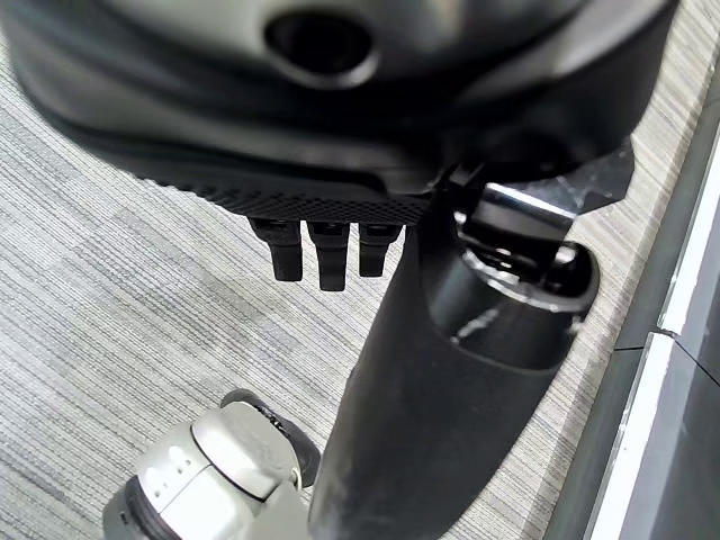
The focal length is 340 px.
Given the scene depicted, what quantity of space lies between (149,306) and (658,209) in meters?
1.217

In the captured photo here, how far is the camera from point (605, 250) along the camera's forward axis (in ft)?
2.794

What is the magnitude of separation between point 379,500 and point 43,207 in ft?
2.184

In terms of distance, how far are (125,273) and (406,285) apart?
0.592 m

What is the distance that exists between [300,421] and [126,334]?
0.300 m

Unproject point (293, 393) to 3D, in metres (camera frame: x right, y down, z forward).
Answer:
(-0.141, 0.187, 0.577)

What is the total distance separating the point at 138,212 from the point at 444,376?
0.625 m

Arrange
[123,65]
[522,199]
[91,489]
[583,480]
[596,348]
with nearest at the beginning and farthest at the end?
1. [123,65]
2. [522,199]
3. [91,489]
4. [583,480]
5. [596,348]

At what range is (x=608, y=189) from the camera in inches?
2.81

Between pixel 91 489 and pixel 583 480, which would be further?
pixel 583 480

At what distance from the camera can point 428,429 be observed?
0.274ft

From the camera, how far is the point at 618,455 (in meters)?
0.578

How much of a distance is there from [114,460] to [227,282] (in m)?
0.297

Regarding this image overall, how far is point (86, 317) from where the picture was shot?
0.502 metres

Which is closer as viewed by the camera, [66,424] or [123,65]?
[123,65]

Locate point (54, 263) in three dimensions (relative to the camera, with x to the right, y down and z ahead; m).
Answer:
(-0.473, -0.028, 0.499)

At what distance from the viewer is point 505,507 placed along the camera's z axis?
0.670 m

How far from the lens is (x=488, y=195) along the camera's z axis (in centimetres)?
7.0

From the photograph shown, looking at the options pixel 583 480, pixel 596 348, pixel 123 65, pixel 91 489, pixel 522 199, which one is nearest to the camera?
pixel 123 65

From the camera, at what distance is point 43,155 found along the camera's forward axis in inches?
20.23

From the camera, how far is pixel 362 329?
0.631 m

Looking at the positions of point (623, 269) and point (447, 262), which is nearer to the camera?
point (447, 262)

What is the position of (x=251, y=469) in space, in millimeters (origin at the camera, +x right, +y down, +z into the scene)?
(-79, 118, 216)
